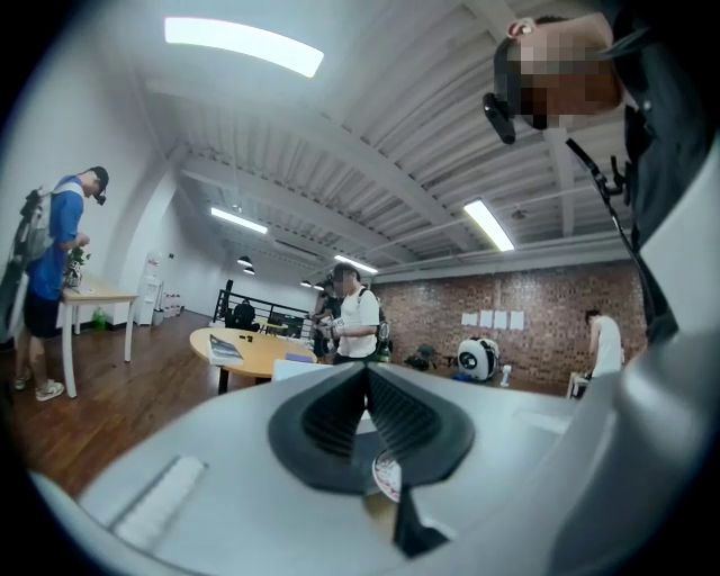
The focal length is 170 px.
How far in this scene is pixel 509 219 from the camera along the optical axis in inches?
82.22

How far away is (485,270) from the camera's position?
285.4 cm

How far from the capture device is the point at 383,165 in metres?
1.663

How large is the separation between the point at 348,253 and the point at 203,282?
424.3 centimetres

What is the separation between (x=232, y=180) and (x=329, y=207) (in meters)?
1.699

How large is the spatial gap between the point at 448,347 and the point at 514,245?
2.188 metres

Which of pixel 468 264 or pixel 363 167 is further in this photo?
pixel 468 264

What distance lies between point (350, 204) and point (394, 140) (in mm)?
1387

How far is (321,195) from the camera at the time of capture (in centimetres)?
262.9

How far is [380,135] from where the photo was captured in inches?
57.26

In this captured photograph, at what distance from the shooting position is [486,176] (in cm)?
155.3

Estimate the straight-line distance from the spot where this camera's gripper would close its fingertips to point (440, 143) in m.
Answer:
2.082

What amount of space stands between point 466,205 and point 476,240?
6.334 feet

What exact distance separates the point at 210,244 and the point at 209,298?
5.010 feet

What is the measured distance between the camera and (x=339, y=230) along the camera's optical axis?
304.9cm

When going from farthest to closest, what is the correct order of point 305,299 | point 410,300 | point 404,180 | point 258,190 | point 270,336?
point 305,299 > point 410,300 > point 258,190 > point 404,180 > point 270,336

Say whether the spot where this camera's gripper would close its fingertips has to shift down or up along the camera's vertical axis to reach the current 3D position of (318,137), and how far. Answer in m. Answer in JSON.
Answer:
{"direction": "up", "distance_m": 1.392}

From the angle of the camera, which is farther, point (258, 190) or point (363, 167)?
point (258, 190)

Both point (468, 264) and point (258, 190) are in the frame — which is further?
point (468, 264)

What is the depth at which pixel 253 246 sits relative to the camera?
4358 mm

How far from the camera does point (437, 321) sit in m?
3.428

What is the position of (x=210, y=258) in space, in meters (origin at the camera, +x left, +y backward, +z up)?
(4.235, -3.824, 0.623)

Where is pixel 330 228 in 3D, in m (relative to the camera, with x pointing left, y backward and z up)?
(0.590, -3.017, 0.946)

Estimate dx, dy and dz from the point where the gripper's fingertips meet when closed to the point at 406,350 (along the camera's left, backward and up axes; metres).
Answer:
(-1.041, -3.696, -1.611)

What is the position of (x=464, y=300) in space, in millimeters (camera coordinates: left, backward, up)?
(-2009, -3071, -407)

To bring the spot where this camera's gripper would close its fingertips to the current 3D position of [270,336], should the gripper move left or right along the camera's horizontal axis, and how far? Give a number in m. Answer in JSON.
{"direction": "left", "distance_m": 0.953}

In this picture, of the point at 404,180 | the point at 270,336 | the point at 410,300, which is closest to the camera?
the point at 270,336
